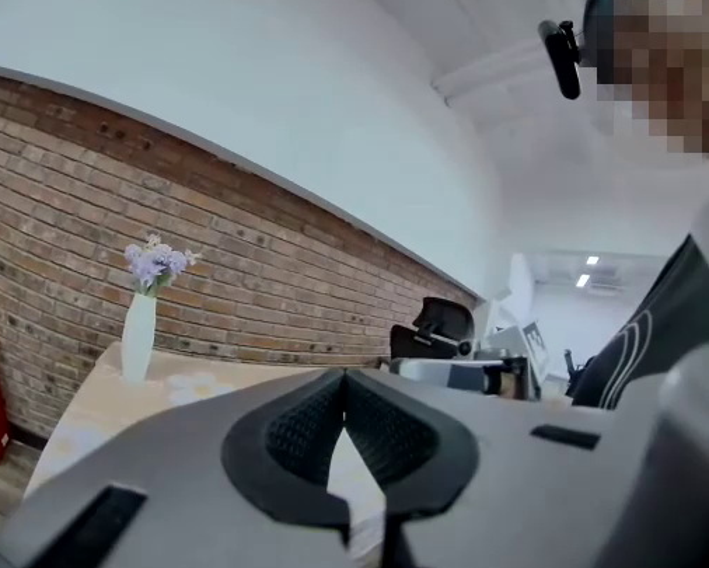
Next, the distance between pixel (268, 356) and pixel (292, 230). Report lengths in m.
0.58 metres

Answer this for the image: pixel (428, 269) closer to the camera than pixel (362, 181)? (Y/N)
N

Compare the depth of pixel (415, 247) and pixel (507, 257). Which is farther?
pixel (507, 257)

